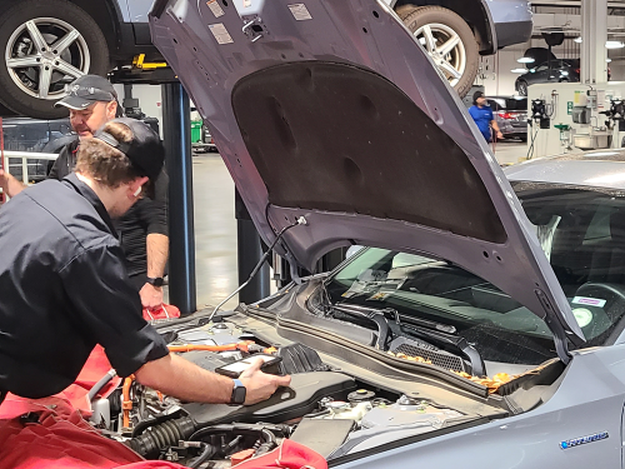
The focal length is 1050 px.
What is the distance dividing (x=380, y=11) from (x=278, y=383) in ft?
2.84

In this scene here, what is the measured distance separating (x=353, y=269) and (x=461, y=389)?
111 centimetres

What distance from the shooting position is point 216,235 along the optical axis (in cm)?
1113

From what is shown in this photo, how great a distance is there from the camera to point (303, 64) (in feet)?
7.80

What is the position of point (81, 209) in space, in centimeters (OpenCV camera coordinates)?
(-45, -5, 210)

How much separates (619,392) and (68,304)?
114 centimetres

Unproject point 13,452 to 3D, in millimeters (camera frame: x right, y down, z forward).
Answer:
(-611, 446, 2218)

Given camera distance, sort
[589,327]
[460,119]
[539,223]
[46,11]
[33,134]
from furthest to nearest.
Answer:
[33,134]
[46,11]
[539,223]
[589,327]
[460,119]

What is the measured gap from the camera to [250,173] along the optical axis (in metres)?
3.07

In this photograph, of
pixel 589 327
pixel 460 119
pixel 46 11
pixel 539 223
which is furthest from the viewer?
pixel 46 11

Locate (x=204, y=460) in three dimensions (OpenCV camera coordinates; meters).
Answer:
(-0.22, 0.46, 2.19)

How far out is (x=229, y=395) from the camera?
7.42 ft

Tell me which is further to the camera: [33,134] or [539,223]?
[33,134]

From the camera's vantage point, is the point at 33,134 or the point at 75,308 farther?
the point at 33,134

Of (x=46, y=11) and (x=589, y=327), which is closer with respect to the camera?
(x=589, y=327)

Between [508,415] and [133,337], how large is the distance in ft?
2.48

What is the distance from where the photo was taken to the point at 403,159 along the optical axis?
2.38m

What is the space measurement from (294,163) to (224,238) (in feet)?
26.6

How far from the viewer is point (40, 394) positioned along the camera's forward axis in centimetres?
218

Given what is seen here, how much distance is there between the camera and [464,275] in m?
2.99

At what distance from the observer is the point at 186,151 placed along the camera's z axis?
578 cm

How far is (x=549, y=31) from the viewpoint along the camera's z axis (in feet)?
84.5

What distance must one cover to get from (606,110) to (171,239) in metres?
10.5
